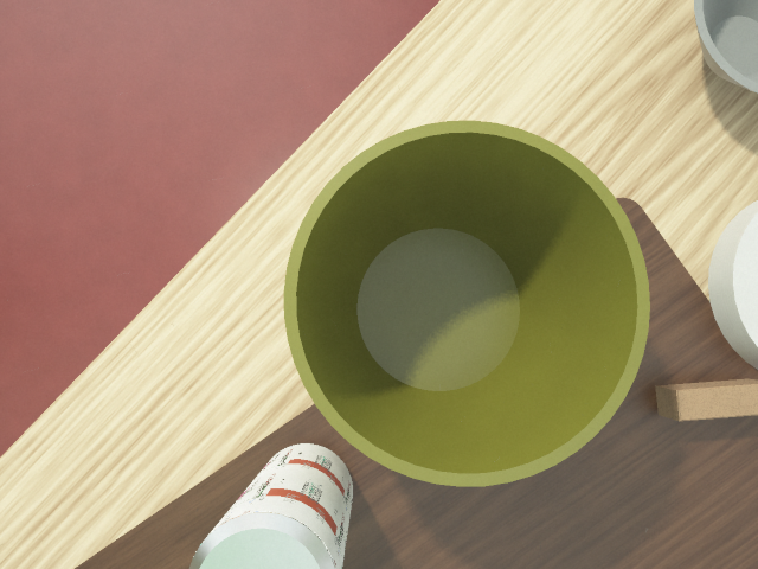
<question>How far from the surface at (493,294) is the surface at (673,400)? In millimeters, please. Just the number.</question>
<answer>111</answer>
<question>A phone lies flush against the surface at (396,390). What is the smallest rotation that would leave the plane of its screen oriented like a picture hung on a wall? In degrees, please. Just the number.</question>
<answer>19</answer>
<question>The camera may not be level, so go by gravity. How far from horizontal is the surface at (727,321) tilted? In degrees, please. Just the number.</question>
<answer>90</answer>
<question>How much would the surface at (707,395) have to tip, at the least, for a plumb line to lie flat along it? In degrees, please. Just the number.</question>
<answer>88</answer>
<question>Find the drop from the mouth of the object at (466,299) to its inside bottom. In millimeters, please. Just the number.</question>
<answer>108</answer>
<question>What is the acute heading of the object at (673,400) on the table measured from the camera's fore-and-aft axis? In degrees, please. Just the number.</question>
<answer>84</answer>
